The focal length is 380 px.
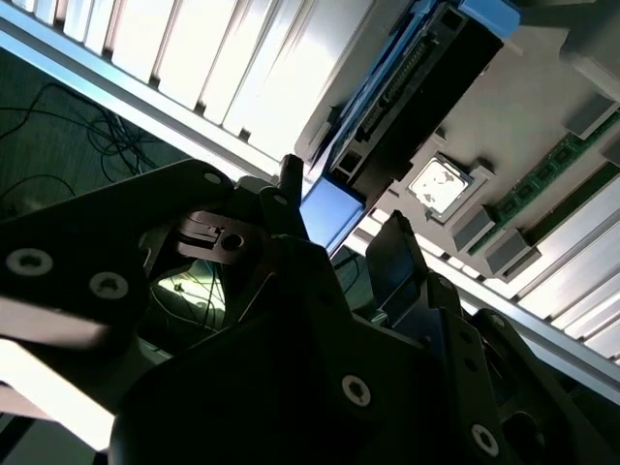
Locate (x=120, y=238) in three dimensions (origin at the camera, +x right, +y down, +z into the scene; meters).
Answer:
(-0.037, 0.002, 0.076)

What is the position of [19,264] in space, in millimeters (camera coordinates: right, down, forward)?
(-47, 6, 62)

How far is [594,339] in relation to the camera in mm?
354

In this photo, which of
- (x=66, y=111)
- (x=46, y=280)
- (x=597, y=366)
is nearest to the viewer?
(x=46, y=280)

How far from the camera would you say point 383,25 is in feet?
0.822

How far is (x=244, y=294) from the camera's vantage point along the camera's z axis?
0.329 feet

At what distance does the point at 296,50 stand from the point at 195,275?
133.9 cm

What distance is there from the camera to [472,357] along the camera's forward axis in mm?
86

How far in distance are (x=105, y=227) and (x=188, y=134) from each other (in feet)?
0.838

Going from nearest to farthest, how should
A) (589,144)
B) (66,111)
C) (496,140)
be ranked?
1. (589,144)
2. (496,140)
3. (66,111)

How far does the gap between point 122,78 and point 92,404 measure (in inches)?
11.75

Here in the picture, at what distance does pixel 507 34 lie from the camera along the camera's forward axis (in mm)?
106

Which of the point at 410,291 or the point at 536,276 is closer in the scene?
the point at 410,291

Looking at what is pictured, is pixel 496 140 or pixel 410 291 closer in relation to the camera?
pixel 410 291

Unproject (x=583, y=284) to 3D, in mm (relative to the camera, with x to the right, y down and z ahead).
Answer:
(238, 46, 328)

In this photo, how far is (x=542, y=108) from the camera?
0.256 meters

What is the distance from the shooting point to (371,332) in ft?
0.284

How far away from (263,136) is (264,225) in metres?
0.214

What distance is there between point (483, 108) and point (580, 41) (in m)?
0.142

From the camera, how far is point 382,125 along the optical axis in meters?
0.133

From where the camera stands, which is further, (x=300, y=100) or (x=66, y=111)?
(x=66, y=111)

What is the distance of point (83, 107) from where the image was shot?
4.002 ft

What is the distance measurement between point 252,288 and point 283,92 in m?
0.221
